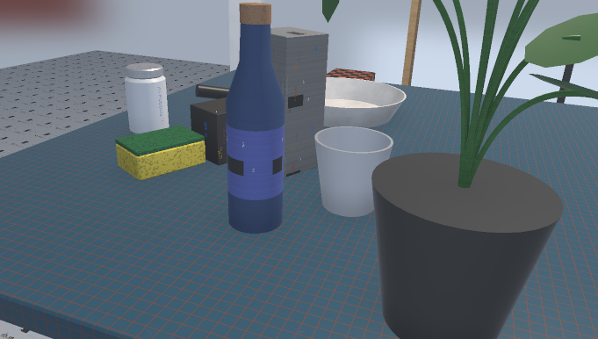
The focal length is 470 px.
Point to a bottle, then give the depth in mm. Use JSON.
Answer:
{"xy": [255, 128], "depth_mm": 458}

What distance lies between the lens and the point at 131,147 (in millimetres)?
610

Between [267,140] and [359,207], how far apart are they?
145mm

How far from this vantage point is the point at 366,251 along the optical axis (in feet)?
1.576

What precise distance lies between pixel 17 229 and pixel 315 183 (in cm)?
34.6

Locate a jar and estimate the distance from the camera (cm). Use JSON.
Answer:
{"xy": [146, 97], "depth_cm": 74.0}

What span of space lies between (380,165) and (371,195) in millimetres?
165

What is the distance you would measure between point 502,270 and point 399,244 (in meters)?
0.067

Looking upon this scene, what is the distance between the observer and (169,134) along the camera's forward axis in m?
0.662

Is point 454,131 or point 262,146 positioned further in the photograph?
point 454,131

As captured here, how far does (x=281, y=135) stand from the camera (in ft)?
1.573

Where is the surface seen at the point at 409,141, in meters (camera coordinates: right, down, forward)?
(0.186, -0.047, 0.791)

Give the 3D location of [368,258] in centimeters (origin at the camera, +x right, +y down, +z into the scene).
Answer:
(6.9, 8.9, 46.9)

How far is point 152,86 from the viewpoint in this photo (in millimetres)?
738

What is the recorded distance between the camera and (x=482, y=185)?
0.348m

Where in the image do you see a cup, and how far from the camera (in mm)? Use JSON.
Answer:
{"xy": [349, 168], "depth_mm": 511}

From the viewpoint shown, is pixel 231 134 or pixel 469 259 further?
pixel 231 134

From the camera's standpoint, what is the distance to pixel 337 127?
577mm

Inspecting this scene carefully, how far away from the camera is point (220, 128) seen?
2.137ft

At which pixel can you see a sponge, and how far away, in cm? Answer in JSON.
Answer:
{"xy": [160, 152], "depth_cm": 62.0}
